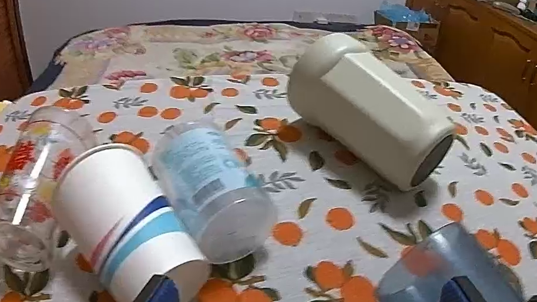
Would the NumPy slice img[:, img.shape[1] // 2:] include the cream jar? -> Yes.
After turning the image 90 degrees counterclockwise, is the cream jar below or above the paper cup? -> Above.
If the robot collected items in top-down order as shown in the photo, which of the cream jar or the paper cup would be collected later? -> The paper cup.
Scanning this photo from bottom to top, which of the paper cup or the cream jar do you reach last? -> The cream jar.
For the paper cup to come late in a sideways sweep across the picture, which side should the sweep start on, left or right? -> Right.
